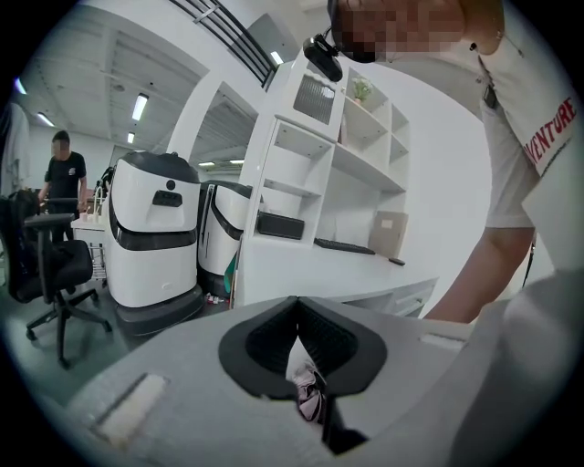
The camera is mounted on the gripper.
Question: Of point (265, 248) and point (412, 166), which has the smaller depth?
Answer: point (265, 248)

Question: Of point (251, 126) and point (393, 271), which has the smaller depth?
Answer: point (393, 271)

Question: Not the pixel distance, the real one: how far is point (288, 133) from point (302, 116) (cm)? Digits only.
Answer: 9.7

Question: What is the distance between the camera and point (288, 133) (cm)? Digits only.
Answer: 53.9

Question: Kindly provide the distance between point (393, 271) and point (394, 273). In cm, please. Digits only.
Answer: 4.2

